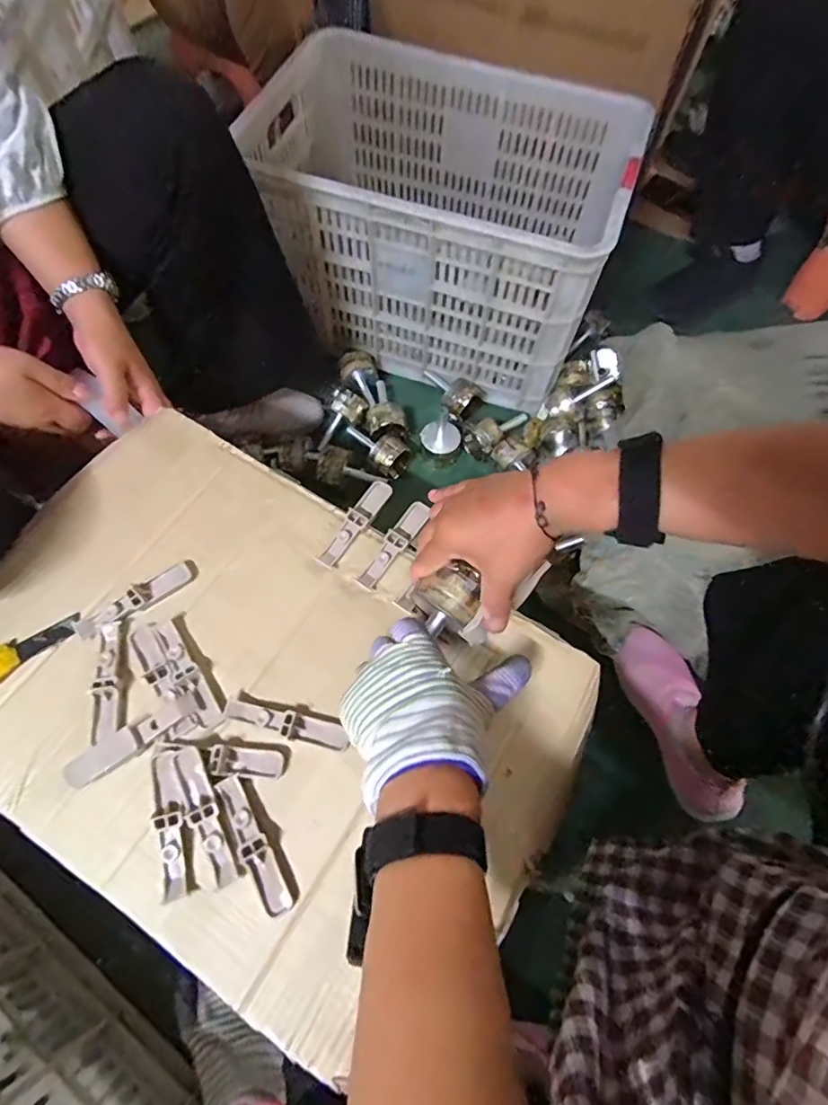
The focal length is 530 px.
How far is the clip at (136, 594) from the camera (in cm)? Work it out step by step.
Endpoints: (76, 629), (197, 568)
Real size ≈ 11.6 cm
Size in pixels = √((197 - 76)² + (629 - 568)²) = 136 px
Depth = focal length · real size / size in pixels = 530 · 11.6 / 136 = 45.2 cm
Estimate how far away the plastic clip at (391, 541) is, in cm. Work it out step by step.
Endpoints: (425, 505), (361, 586)
Real size ≈ 9.5 cm
Size in pixels = √((425 - 361)² + (586 - 505)²) = 103 px
Depth = focal length · real size / size in pixels = 530 · 9.5 / 103 = 48.9 cm
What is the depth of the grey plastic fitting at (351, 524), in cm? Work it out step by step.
Endpoints: (387, 482), (322, 564)
Real size ≈ 9.7 cm
Size in pixels = √((387 - 322)² + (564 - 482)²) = 105 px
Depth = focal length · real size / size in pixels = 530 · 9.7 / 105 = 49.0 cm
